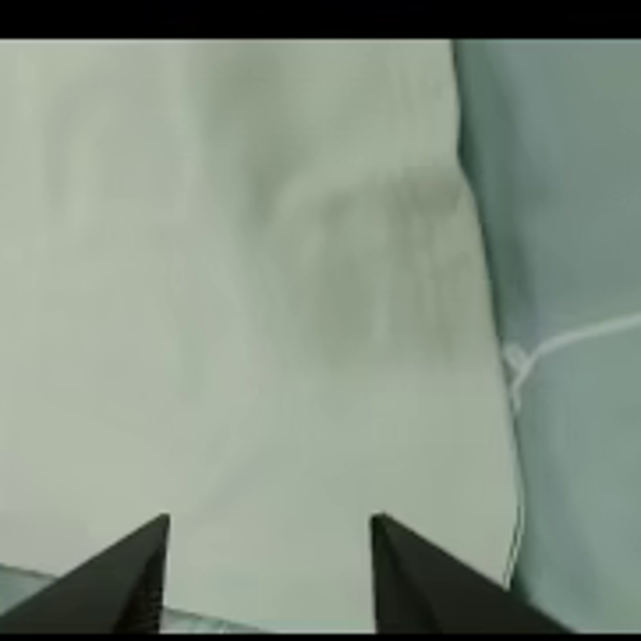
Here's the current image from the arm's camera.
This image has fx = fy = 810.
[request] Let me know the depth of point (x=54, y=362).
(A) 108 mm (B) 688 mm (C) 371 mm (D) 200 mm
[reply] C
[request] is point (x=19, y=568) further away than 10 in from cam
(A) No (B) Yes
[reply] B
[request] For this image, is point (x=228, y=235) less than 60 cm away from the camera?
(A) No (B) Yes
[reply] B
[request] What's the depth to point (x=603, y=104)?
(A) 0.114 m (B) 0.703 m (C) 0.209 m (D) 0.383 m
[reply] C
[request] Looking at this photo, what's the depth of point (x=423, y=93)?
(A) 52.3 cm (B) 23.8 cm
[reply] B
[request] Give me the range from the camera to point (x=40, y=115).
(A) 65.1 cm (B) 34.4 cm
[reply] B
